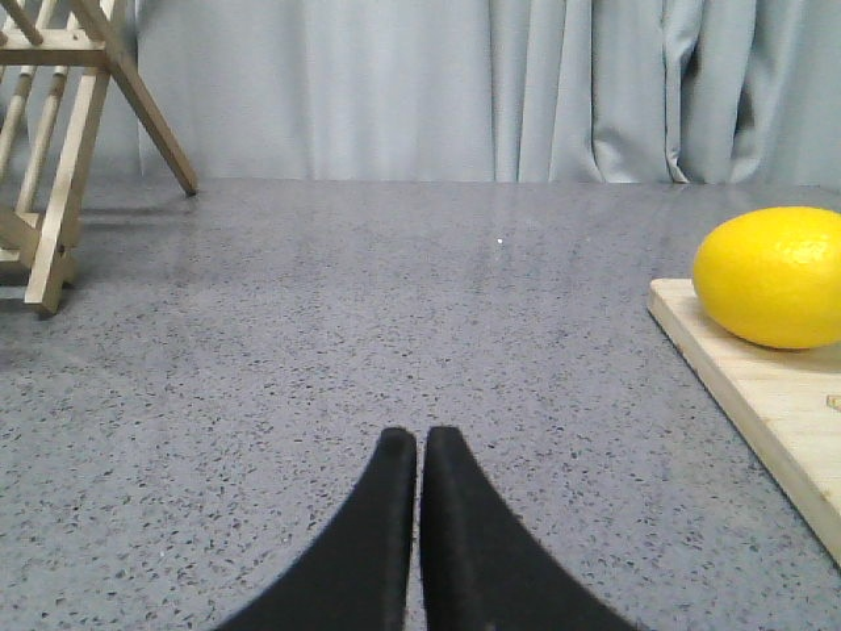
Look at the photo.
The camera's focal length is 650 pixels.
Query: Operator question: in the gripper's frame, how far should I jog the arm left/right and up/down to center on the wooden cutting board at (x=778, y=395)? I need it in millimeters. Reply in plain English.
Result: To center the wooden cutting board at (x=778, y=395) on the tool axis, the gripper moves 151 mm right and 65 mm down.
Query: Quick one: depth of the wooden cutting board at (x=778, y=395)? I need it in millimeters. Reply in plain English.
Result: The wooden cutting board lies at roughly 272 mm from the camera.
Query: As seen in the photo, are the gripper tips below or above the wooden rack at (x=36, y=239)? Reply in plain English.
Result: The gripper tips appear below the wooden rack at (x=36, y=239) in the photo.
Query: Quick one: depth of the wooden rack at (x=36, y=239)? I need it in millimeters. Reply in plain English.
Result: The wooden rack lies at roughly 374 mm from the camera.
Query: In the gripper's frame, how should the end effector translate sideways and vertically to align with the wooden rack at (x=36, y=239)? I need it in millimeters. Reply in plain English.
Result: The alignment correction needed for the wooden rack at (x=36, y=239) in the tool frame is 216 mm left and 33 mm down.
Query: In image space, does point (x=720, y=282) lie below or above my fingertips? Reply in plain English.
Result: In the photo, point (x=720, y=282) is above the fingertips.
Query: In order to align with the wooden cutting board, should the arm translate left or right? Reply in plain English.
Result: Relative to the end effector, the wooden cutting board falls on the right.
